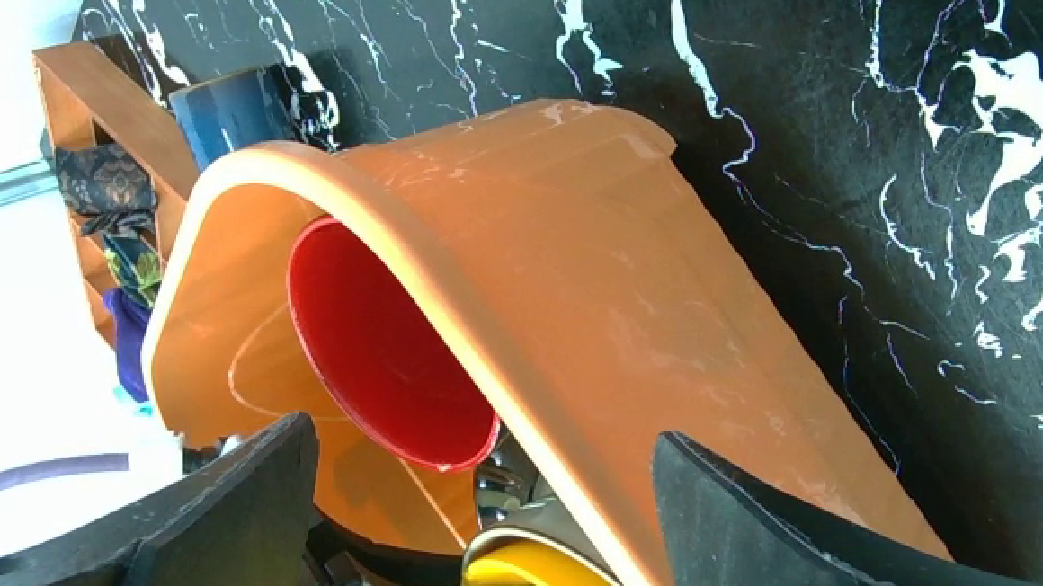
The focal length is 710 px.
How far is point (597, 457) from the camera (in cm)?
17.1
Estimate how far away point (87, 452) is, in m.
0.832
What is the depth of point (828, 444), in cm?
25.0
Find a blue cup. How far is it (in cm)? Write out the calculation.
Pixel: (229, 112)
Endpoints: (182, 131), (283, 99)
Apparent span = sqrt((283 - 182)^2 + (131 - 99)^2) = 106 px
True span ≈ 6.4 cm
Distance from the camera = focal length * true span / apparent span = 710 * 6.4 / 106 = 42.9 cm
